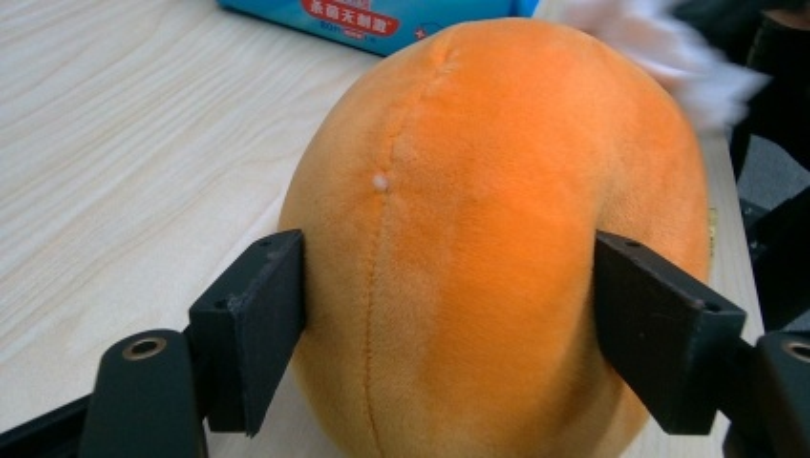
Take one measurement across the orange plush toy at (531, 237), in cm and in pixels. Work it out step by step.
True size ≈ 9.4 cm
Edges: (306, 240), (707, 235)
Size in the image = √((707 − 306)² + (240 − 235)²) = 401 px
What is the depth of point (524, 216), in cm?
7.6
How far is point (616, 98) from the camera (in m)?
0.088
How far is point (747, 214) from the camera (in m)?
1.247
